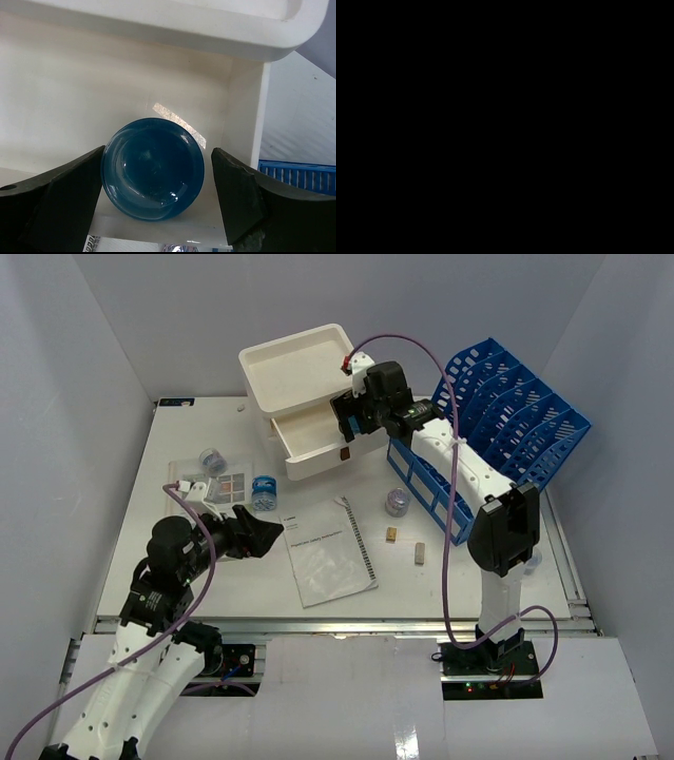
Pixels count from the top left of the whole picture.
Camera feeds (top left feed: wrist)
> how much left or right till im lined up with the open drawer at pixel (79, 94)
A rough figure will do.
Left 78mm
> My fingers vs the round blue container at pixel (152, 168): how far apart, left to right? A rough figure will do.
Left 3mm
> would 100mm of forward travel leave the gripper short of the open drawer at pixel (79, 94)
No
